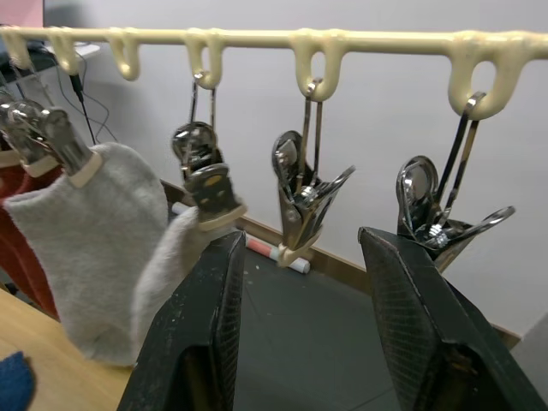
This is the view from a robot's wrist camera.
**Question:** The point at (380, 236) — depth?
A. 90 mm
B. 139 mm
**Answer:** A

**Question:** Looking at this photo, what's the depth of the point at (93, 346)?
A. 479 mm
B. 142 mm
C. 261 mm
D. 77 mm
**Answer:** C

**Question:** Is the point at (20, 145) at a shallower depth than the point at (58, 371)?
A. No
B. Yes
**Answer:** B

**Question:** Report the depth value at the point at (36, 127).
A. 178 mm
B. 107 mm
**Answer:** A

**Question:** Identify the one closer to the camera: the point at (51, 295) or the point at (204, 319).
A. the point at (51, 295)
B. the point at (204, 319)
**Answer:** B

